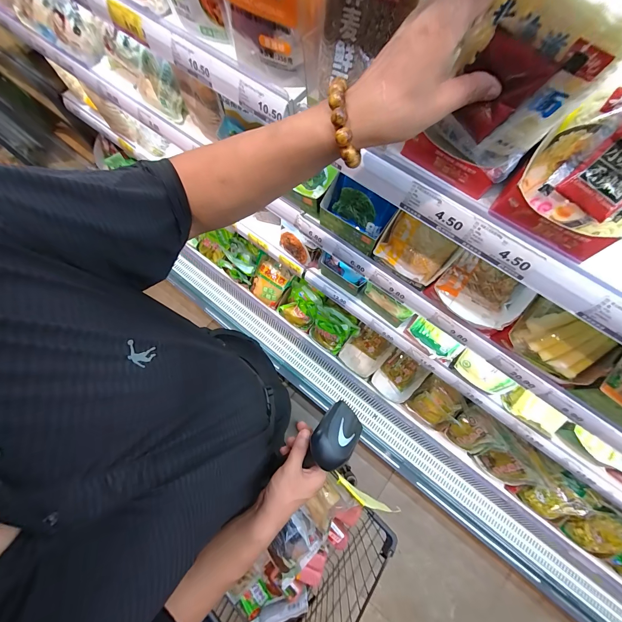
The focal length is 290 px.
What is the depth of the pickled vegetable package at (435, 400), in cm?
99.8
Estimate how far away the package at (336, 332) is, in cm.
106.0
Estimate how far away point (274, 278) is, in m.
1.111
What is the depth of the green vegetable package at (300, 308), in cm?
110.2
